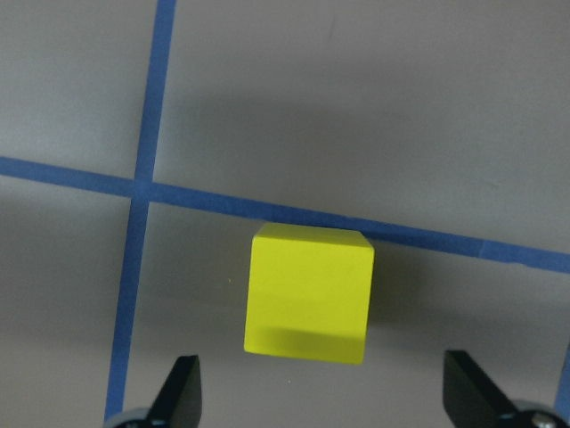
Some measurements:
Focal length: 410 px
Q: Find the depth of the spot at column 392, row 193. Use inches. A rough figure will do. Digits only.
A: 8
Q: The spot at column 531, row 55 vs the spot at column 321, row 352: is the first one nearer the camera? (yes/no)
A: no
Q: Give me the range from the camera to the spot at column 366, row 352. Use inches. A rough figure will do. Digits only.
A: 9
